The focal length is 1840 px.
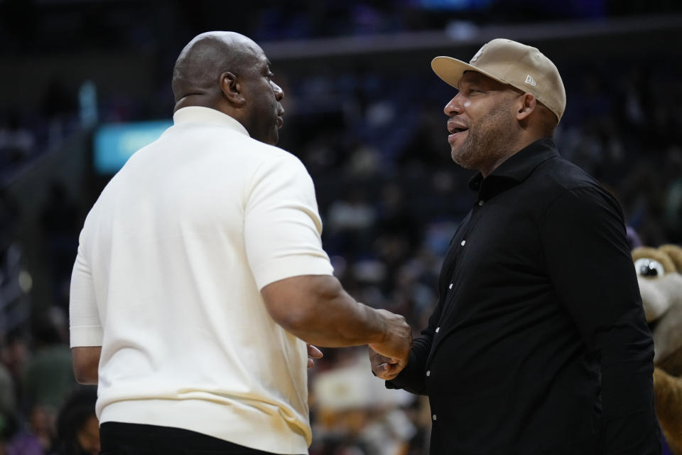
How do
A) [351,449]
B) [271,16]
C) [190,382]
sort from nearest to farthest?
1. [190,382]
2. [351,449]
3. [271,16]

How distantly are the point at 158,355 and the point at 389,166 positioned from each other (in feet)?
70.9

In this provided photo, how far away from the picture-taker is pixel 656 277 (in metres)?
6.65

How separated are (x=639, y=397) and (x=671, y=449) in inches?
81.2

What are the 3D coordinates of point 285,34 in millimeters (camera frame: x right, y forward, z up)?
(-1086, 36281, 3804)

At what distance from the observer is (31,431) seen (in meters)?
12.4

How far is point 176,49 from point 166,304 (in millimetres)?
32893

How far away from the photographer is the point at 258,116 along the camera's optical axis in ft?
16.3

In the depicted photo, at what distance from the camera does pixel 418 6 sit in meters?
36.1

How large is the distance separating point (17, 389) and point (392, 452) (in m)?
4.89

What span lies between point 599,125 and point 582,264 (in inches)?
775

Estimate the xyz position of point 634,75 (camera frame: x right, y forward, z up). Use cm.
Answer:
(449, 2816, 233)

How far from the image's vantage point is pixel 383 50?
34875 mm

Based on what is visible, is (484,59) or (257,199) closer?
(257,199)

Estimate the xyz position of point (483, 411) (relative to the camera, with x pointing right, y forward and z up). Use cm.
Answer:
(39, 498, -50)

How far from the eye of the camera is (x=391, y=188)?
72.9 feet

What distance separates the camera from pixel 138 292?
442cm

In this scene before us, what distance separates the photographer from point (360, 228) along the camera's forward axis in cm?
2216

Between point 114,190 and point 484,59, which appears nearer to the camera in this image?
point 114,190

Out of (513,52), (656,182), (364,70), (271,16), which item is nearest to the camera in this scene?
(513,52)

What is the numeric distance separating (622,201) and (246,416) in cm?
1188

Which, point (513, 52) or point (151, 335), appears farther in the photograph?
point (513, 52)

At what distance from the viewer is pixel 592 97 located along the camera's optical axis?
29187 mm
